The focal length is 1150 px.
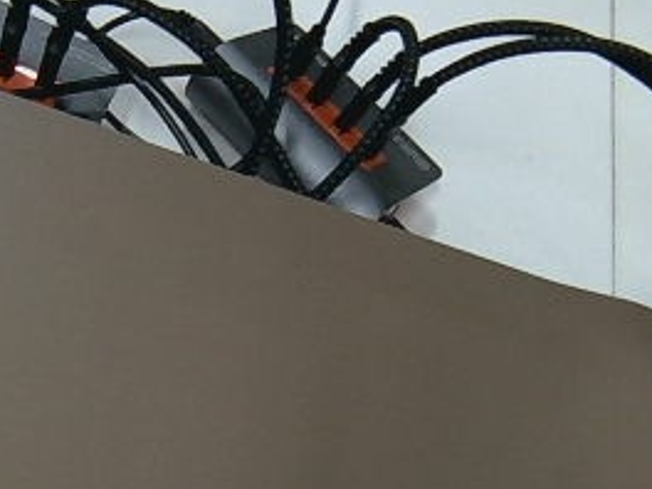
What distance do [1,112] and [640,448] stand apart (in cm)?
23.1

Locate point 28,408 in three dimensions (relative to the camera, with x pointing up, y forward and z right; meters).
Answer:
(-0.045, 0.307, -0.082)

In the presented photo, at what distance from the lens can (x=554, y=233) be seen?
542 mm

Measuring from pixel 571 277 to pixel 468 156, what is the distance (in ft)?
0.235

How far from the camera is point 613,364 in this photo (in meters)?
0.398

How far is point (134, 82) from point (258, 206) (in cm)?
8.1

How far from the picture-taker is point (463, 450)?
0.357 metres

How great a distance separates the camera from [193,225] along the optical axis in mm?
362

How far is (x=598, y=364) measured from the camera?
39.6 centimetres

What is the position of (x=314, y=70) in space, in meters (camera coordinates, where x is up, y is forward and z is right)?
(0.073, 0.504, -0.006)

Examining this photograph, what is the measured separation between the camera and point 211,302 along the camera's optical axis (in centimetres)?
35.0

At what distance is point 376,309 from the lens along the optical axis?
37.3 centimetres

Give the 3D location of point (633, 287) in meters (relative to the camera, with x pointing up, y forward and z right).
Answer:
(-0.021, 0.544, 0.138)

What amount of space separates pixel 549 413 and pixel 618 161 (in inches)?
9.34

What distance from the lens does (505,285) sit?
39.8 centimetres

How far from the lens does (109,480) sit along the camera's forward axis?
1.000ft

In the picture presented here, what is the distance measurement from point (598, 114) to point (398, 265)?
24.8cm
